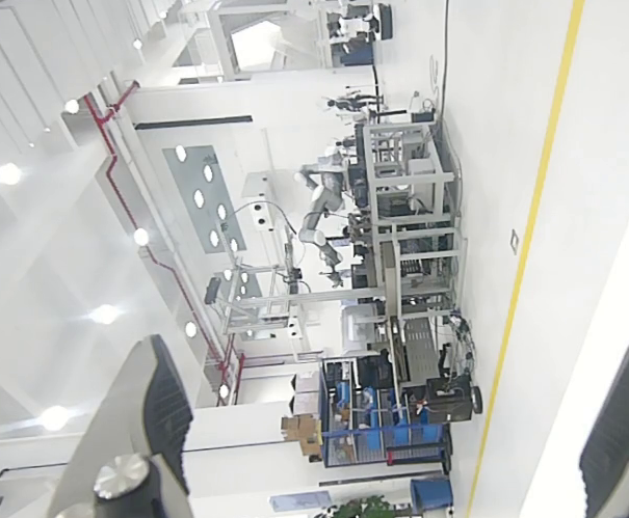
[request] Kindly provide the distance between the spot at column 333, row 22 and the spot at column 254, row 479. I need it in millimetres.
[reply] about 6229 millimetres
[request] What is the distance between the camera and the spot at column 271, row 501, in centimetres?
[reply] about 567.8 centimetres
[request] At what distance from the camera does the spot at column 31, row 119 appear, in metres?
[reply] about 4.693 metres
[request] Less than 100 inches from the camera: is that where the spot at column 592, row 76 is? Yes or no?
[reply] yes
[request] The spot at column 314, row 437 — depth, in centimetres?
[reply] about 552.9 centimetres
